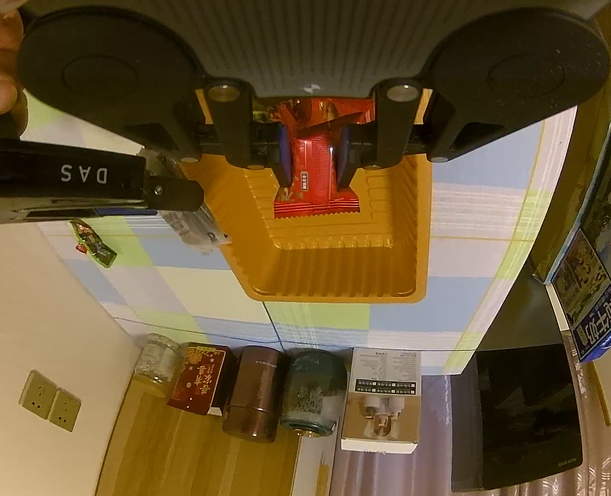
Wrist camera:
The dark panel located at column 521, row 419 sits 0.509 metres from the camera.
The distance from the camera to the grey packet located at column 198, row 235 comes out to 0.191 metres.
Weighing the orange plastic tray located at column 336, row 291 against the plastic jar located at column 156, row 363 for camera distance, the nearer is the orange plastic tray.
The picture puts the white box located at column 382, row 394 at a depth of 0.475 metres.
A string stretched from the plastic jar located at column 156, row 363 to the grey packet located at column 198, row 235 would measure 0.591 metres.
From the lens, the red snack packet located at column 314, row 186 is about 0.155 metres away.
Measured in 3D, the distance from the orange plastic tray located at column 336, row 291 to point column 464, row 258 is 0.167 metres.
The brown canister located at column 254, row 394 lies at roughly 0.548 metres from the camera.
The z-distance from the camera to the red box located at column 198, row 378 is 0.589 metres.
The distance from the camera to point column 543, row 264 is 0.717 metres.
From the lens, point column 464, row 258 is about 0.348 metres away.
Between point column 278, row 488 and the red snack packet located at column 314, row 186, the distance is 0.613 metres.
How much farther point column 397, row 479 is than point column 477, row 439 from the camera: 0.506 metres.
